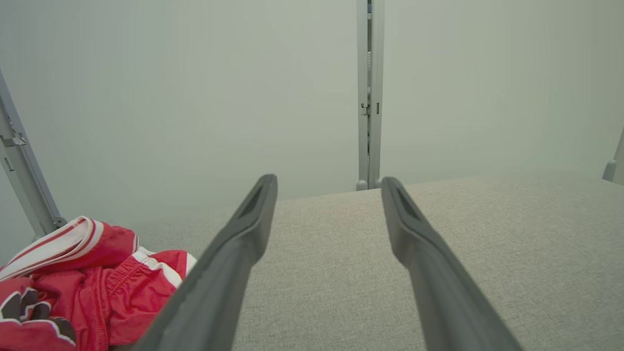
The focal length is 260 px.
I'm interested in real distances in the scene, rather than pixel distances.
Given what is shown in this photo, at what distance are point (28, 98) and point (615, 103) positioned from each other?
191.9 centimetres

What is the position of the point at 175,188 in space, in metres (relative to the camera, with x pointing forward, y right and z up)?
(0.846, -0.433, -0.040)

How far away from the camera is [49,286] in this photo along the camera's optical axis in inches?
9.64

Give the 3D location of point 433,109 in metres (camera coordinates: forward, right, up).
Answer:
(0.836, 0.395, 0.217)

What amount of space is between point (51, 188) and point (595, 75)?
184.2cm

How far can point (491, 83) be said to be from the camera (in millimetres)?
820

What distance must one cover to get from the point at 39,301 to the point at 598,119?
1.52m

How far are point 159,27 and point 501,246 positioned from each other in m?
0.88

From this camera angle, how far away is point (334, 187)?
90.5cm

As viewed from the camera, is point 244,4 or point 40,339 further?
point 244,4

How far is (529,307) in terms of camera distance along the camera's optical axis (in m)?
0.26

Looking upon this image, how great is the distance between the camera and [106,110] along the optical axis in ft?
2.43

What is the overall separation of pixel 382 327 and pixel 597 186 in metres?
0.57

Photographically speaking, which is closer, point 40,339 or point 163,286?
point 40,339

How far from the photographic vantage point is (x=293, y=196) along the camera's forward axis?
2.954 feet

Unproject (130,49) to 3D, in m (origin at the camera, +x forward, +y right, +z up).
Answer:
(0.691, -0.480, 0.335)

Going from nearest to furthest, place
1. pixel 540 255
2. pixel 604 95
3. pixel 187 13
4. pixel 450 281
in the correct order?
pixel 450 281
pixel 540 255
pixel 187 13
pixel 604 95

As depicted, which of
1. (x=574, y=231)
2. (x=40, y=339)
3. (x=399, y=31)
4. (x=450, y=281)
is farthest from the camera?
(x=399, y=31)

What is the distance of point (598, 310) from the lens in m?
0.25

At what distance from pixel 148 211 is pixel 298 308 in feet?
2.55

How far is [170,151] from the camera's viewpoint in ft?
2.63

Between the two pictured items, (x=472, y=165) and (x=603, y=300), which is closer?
(x=603, y=300)

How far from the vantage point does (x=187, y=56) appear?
2.342 feet
